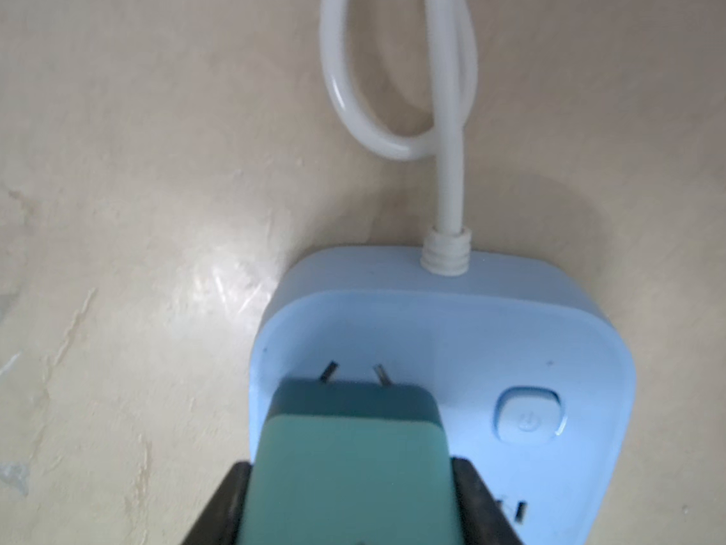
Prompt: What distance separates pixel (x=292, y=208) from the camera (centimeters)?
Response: Around 12.0 centimeters.

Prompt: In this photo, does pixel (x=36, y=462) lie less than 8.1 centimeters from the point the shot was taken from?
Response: No.

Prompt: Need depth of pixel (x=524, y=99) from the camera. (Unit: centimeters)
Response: Estimated at 10.7 centimeters.

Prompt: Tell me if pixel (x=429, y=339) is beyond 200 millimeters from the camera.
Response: No.

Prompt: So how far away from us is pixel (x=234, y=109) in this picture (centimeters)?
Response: It's 10.9 centimeters away.

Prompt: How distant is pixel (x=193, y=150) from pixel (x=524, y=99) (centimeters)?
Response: About 8.7 centimeters, straight-line.

